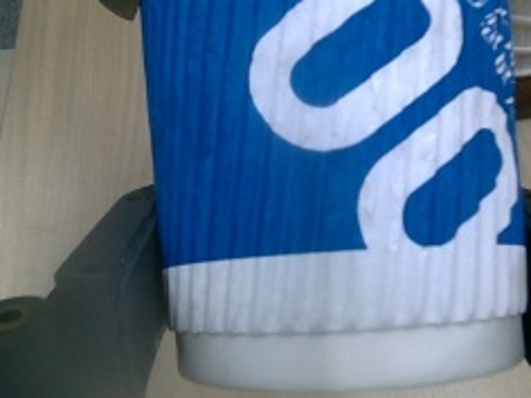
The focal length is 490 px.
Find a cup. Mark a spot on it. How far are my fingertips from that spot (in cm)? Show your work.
Where the fingertips would meet: at (321, 214), depth ≈ 11.2 cm
Cup: at (327, 23), depth ≈ 6.0 cm
Forward = object depth − fingertip depth = 6.0 − 11.2 = -5.2 cm
Right of the fingertips ≈ -0.3 cm
Down from the fingertips ≈ -2.7 cm
Total distance = √(forward² + right² + down²) = √((-5.2)² + (-0.3)² + (-2.7)²) = 5.9 cm
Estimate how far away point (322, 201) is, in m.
0.062
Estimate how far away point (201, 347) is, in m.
0.070
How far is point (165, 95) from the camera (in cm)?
6.8
